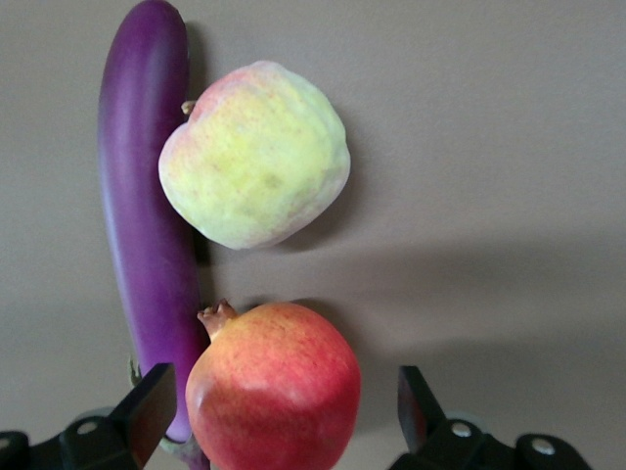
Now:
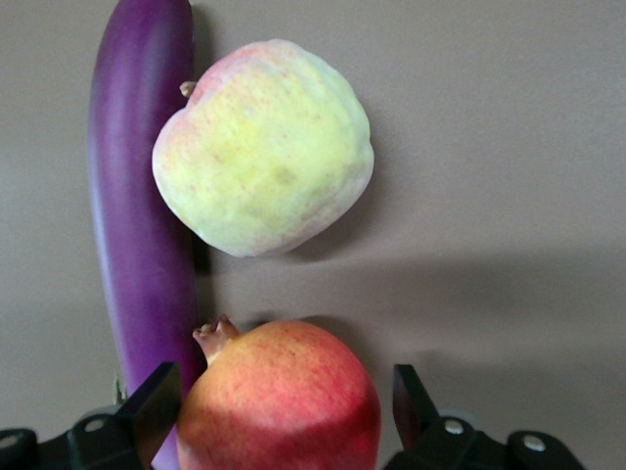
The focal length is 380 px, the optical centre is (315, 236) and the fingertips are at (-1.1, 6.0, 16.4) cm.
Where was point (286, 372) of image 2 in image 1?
[277, 343]
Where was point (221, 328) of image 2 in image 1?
[222, 309]
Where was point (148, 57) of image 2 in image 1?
[150, 75]
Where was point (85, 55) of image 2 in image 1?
[89, 67]
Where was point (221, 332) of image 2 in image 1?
[222, 313]
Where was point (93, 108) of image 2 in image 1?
[102, 121]
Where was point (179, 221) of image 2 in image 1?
[183, 220]
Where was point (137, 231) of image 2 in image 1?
[145, 229]
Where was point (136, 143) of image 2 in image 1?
[142, 151]
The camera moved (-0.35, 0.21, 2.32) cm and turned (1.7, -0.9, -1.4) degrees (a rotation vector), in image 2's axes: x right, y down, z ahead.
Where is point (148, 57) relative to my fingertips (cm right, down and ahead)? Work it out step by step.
In image 1: (150, 75)
Lens distortion: small
With the camera's turn undone = (150, 75) rotated by (-1.7, 0.9, 1.4) degrees = (163, 85)
Disparity in y = 85 − 57 = 28 px
Pixels from centre = 85 − 236 = -151 px
Depth = (focal length × move down − pixels from centre × move ahead) ÷ disparity = (380 × 0.21 − (-151) × 2.32) ÷ 28 = (79.8 − (-350.32)) ÷ 28 = 430.12 ÷ 28 = 15.4 cm
Right of the camera ≈ -6.9 cm
Down from the camera ≈ -7.4 cm
Offset = (right, down, depth) − fingertips = (-6.9, -7.4, 15.4) − (-1.1, 6.0, 16.4) = (-5.8, -13.4, -1.0) cm
If I closed now, would that point be between the fingertips? no
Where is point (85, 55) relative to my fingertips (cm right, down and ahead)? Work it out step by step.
In image 1: (89, 67)
Lens distortion: small
With the camera's turn undone = (89, 67) rotated by (-1.7, 0.9, 1.4) degrees = (104, 77)
Disparity in y = 77 − 55 = 22 px
Pixels from centre = 77 − 236 = -159 px
Depth = (focal length × move down − pixels from centre × move ahead) ÷ disparity = (380 × 0.21 − (-159) × 2.32) ÷ 22 = (79.8 − (-368.88)) ÷ 22 = 448.68 ÷ 22 = 20.4 cm
Right of the camera ≈ -12.5 cm
Down from the camera ≈ -9.9 cm
Offset = (right, down, depth) − fingertips = (-12.5, -9.9, 20.4) − (-1.1, 6.0, 16.4) = (-11.4, -15.9, 4.0) cm
If I closed now, would that point be between the fingertips? no
